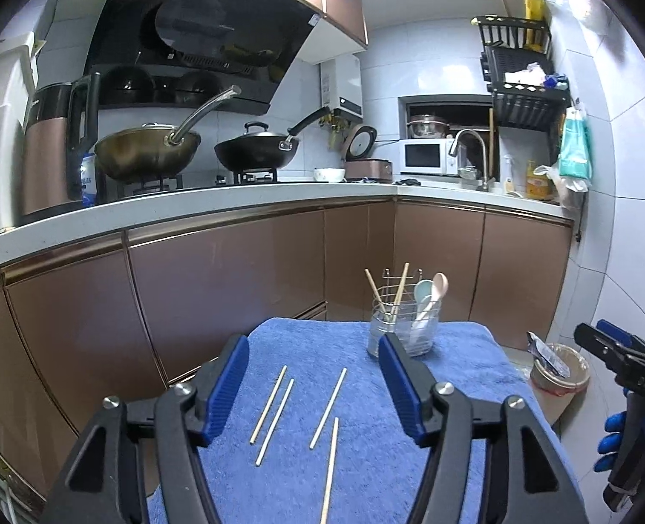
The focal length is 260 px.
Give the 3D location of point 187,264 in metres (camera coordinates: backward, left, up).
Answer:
(-0.458, 0.260, -0.004)

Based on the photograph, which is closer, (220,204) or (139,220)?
(139,220)

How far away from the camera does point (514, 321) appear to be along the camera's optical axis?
0.977 metres

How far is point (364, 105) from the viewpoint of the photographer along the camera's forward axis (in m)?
1.702

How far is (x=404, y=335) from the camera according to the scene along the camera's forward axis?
0.470 metres

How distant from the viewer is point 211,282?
512mm

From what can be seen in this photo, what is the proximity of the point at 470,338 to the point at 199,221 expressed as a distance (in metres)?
0.648

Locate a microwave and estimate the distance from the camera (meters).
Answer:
(427,156), 1.536 meters

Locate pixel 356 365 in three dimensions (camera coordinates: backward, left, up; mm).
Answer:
(-483, -68, -203)

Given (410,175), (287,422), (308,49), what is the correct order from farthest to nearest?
(410,175), (308,49), (287,422)

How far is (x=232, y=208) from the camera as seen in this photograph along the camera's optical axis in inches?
20.58

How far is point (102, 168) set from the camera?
1.559 feet

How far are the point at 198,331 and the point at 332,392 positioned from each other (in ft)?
0.998

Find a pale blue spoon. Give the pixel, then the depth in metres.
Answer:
[422,297], 0.495 metres

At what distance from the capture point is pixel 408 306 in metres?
0.489

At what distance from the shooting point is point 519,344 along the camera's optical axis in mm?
972

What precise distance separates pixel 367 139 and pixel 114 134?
1.595 meters

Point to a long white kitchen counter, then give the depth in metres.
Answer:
[233,194], 0.511 metres

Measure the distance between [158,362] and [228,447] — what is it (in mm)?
246

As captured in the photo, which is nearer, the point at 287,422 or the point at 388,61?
the point at 287,422
